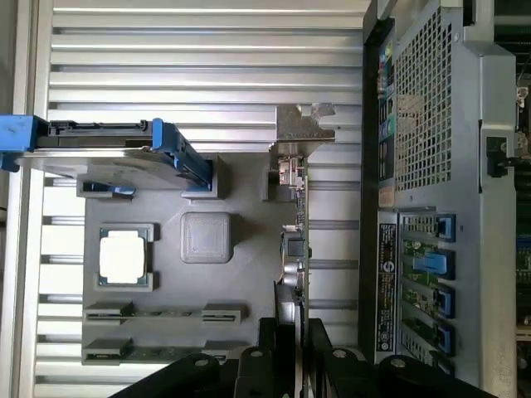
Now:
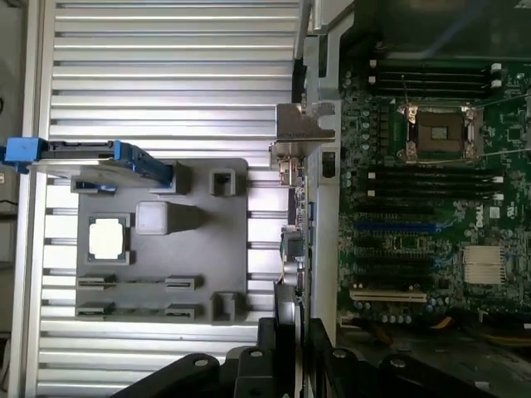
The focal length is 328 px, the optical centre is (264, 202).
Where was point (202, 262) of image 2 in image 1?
[247, 287]
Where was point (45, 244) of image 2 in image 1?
[41, 262]
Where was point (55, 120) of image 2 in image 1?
[54, 103]
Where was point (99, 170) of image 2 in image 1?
[120, 166]
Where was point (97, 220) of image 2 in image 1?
[110, 232]
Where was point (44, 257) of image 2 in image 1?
[40, 279]
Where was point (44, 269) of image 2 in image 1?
[40, 296]
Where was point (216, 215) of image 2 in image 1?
[265, 226]
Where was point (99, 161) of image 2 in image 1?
[125, 151]
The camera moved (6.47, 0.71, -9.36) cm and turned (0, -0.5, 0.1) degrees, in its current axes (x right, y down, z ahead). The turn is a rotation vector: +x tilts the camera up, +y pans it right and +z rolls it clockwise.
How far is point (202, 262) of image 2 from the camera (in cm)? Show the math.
In image 1: (247, 287)
Lens distortion: small
With the camera's turn undone = (247, 287) rotated by (0, 0.5, -0.1) degrees = (250, 287)
Disparity in x = 250 - 202 = 48 px
Pixels from centre = 250 - 264 = -14 px
Depth = (focal length * move right - pixels from centre * move ahead) / disparity = (328 * 6.47 - (-14) * (-9.36)) / 48 = (2122.16 - 131.04) / 48 = 1991.12 / 48 = 41.5 cm
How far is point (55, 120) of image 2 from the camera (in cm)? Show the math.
In image 1: (54, 103)
Lens distortion: small
With the camera's turn undone = (54, 103) rotated by (0, 0.5, -0.1) degrees = (58, 104)
Disparity in y = 104 - 120 = -16 px
Pixels from centre = 104 - 202 = -98 px
Depth = (focal length * move down - pixels from centre * move ahead) / disparity = (328 * 0.71 - (-98) * (-9.36)) / (-16) = (232.88 - 917.28) / (-16) = -684.4 / (-16) = 42.8 cm
